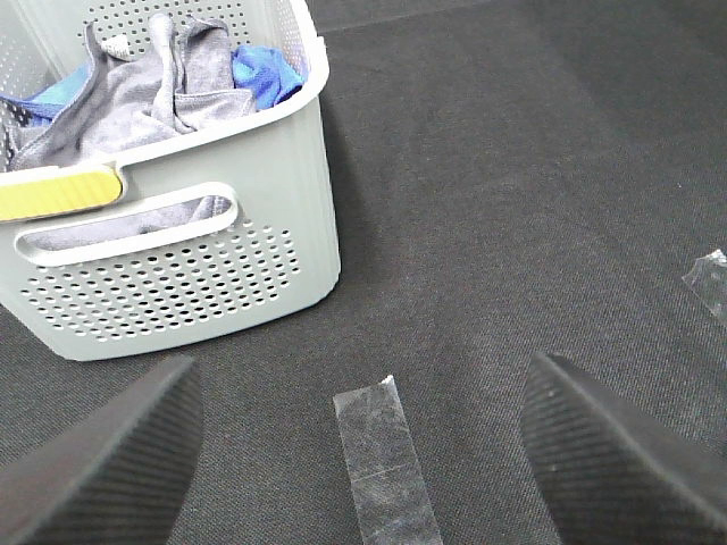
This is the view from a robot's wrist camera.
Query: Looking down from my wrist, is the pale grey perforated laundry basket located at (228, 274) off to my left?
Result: yes
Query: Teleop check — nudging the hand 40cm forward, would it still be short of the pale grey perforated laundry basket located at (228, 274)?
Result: no
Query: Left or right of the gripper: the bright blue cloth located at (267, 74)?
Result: left
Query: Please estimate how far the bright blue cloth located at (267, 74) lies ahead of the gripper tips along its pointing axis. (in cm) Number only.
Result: 42.1
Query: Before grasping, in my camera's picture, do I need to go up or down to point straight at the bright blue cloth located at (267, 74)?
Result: up
